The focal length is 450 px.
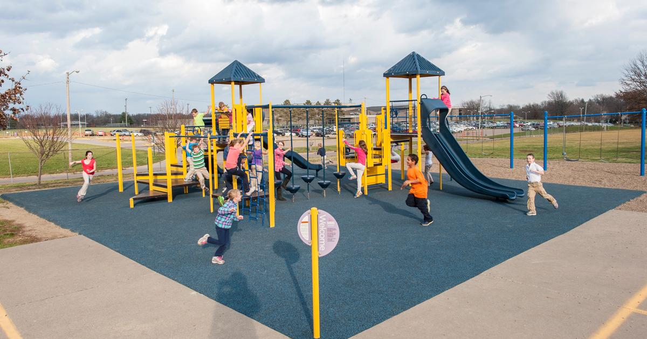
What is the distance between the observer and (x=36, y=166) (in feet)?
90.0

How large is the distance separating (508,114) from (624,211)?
9743 mm

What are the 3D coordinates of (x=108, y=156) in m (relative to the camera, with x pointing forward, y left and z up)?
(33.28, 16.02, 0.99)

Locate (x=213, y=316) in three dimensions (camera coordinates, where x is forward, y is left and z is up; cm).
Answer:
(521, 128, -172)

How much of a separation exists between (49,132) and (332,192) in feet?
45.2

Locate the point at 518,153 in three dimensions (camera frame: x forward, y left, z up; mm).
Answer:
(26734, -11708, 953)

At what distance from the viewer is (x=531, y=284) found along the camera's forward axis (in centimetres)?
602

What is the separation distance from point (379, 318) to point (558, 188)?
1119cm

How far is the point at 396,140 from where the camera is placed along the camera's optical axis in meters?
15.8

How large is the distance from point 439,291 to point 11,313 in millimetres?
5325

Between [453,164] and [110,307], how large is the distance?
1032cm

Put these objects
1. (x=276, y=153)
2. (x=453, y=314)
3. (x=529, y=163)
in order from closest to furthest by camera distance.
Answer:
(x=453, y=314), (x=529, y=163), (x=276, y=153)

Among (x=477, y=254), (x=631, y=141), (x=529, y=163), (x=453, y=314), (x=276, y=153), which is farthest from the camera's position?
(x=631, y=141)

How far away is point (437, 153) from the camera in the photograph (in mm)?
13734

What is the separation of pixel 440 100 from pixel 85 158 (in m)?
11.4

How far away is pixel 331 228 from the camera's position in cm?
462

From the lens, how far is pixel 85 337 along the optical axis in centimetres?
476

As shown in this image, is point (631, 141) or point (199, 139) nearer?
point (199, 139)

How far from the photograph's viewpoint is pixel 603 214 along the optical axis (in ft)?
33.3

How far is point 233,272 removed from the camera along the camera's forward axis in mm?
6820

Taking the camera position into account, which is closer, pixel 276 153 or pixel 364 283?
pixel 364 283

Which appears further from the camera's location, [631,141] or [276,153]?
[631,141]

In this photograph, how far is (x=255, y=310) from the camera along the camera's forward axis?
5359 millimetres
